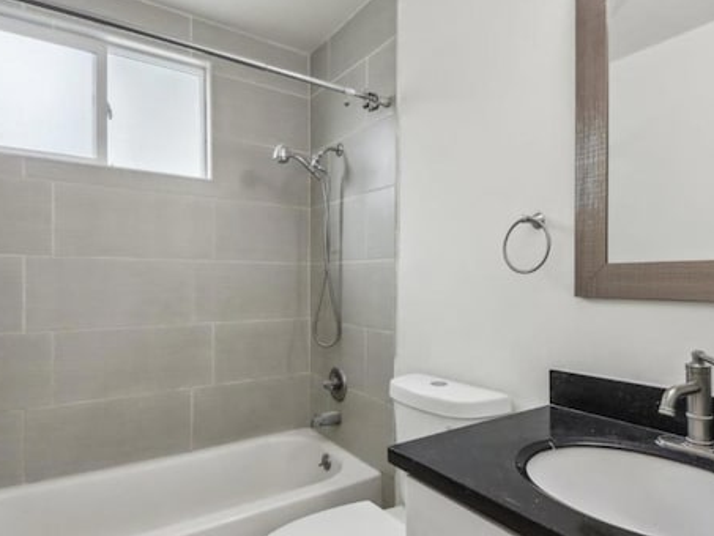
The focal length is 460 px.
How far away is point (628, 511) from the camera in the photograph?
0.87 metres

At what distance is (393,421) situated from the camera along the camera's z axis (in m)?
1.91

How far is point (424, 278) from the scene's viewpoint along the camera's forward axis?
174 cm

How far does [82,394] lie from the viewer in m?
2.05

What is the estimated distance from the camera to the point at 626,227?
1072 mm

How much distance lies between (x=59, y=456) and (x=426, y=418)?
159cm

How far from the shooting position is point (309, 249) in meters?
2.57

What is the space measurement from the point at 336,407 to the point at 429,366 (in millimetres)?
786

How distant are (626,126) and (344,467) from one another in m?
1.68

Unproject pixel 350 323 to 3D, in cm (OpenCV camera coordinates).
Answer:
(-2, 27, 220)

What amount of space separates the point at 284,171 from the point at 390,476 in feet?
5.24

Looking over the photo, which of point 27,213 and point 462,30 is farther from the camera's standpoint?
point 27,213

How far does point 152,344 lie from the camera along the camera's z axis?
2182 millimetres

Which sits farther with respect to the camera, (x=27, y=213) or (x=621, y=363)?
(x=27, y=213)

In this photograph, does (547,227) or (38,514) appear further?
(38,514)

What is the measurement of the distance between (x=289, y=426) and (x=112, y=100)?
1.76m

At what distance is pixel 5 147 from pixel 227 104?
894 millimetres

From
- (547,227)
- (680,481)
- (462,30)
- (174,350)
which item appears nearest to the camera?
(680,481)

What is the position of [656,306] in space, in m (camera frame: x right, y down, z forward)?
(0.70, 0.09, 1.00)

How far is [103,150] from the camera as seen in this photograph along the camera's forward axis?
216 centimetres

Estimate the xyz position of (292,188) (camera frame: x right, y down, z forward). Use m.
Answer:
(-0.33, -0.42, 2.54)

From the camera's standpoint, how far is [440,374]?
5.37 ft

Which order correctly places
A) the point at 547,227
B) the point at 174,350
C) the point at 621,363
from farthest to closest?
the point at 174,350 > the point at 547,227 > the point at 621,363
